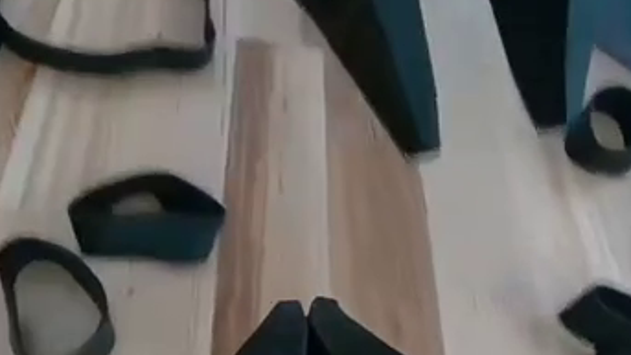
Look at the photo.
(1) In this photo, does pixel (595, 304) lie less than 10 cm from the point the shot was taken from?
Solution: no
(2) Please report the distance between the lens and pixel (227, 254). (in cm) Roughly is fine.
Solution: Roughly 23 cm from the viewpoint.
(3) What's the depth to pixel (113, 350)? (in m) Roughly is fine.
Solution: About 0.20 m.
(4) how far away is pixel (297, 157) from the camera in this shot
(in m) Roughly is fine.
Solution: About 0.26 m from the camera.
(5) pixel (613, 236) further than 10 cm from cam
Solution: yes
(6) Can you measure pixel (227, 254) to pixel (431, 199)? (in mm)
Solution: It's about 95 mm.
